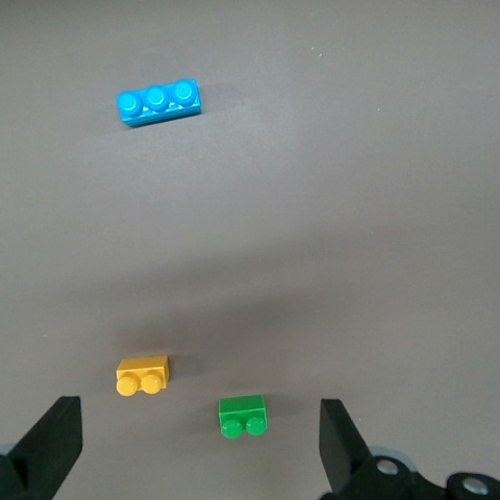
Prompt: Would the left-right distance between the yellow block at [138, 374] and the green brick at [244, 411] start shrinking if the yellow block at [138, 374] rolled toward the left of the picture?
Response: No

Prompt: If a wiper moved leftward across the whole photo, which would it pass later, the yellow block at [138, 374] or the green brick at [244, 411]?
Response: The yellow block

